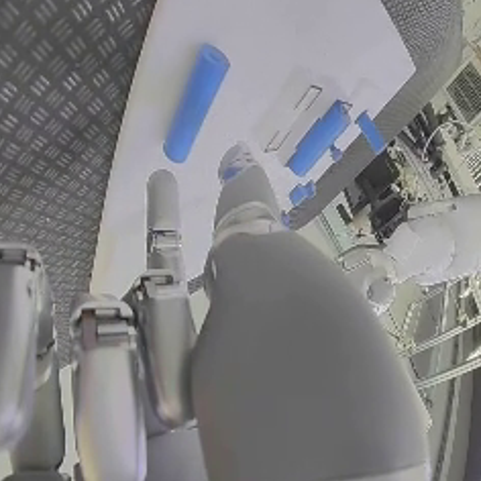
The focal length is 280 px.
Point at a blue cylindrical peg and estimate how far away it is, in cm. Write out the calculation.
Pixel: (198, 100)
Opposite edges: (173, 162), (216, 50)
Span in the image = √((216 - 173)² + (162 - 50)²) = 120 px
True span ≈ 5.2 cm
Depth = focal length · true span / span in the image = 280 · 5.2 / 120 = 12.1 cm
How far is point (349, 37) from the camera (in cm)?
15.4
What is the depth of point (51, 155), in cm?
10.7
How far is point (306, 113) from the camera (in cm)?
19.3
